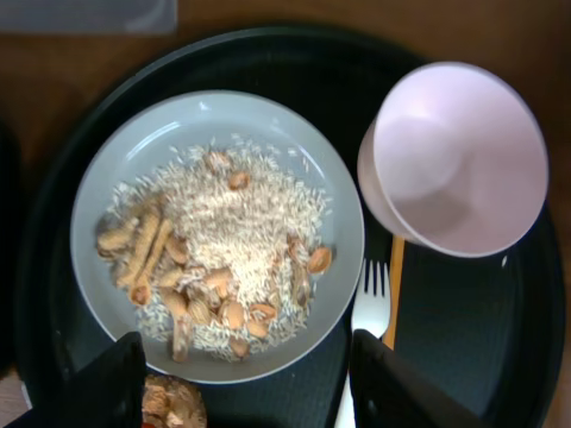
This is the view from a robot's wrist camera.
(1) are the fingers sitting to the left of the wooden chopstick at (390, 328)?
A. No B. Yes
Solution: B
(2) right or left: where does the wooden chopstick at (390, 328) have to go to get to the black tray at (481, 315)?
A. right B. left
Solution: A
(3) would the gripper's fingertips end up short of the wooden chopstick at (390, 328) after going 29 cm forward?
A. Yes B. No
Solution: B
